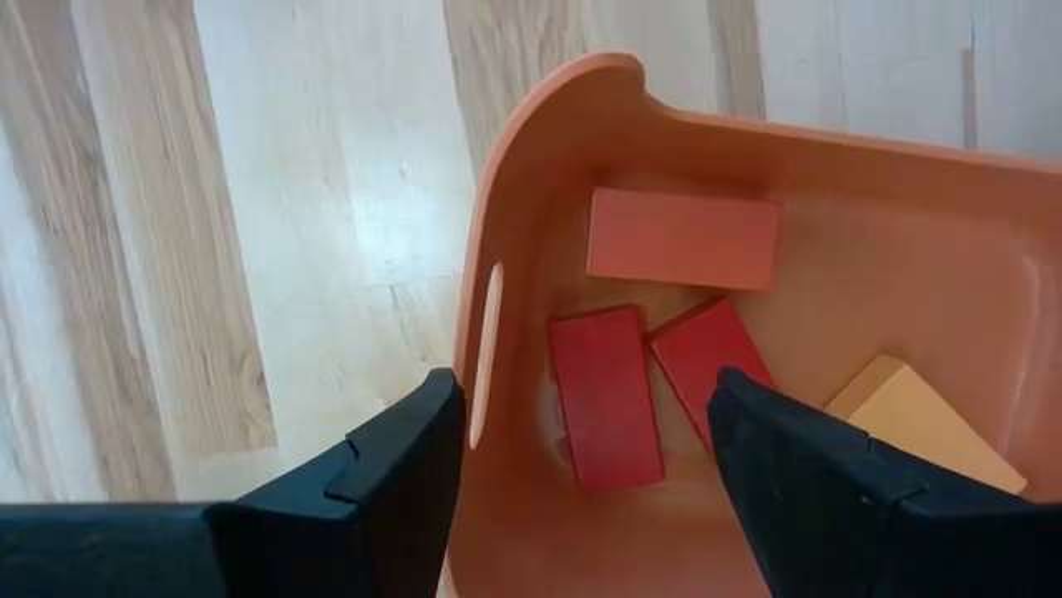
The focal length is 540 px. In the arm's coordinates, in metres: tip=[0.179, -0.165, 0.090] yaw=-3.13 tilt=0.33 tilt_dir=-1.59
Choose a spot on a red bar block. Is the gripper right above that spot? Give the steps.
Red bar block: pixel (594, 339)
Going straight down, the gripper lands at: (563, 355)
Error right in the picture ~ 0.011 m
Error up in the picture ~ 0.006 m
Picture right, in the arm's axes = (cos(yaw), sin(yaw)) = (cos(-3.13), sin(-3.13)) = (-1.000, -0.012)
Picture up, in the arm's axes = (-sin(yaw), cos(yaw)) = (0.012, -1.000)
Move = error right * picture right + error up * picture up = 0.011 * (-1.000, -0.012) + 0.006 * (0.012, -1.000) = (-0.011, -0.006) m
New position = tip + move = (0.179, -0.165) + (-0.011, -0.006) = (0.168, -0.171) m
Distance to move = sqrt((-0.011)**2 + (-0.006)**2) = 0.013 m
Lined up (within 0.02 m)? 0.013 < 0.02, so yes
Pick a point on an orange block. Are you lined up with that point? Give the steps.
Orange block: pixel (687, 240)
Going straight down, the gripper lands at: (563, 355)
Error right in the picture ~ 0.041 m
Error up in the picture ~ 0.040 m
Picture right, in the arm's axes = (cos(yaw), sin(yaw)) = (cos(-3.13), sin(-3.13)) = (-1.000, -0.012)
Picture up, in the arm's axes = (-sin(yaw), cos(yaw)) = (0.012, -1.000)
Move = error right * picture right + error up * picture up = 0.041 * (-1.000, -0.012) + 0.040 * (0.012, -1.000) = (-0.041, -0.040) m
New position = tip + move = (0.179, -0.165) + (-0.041, -0.040) = (0.138, -0.205) m
Distance to move = sqrt((-0.041)**2 + (-0.040)**2) = 0.057 m
Lined up (within 0.02 m)? 0.057 >= 0.02, so no
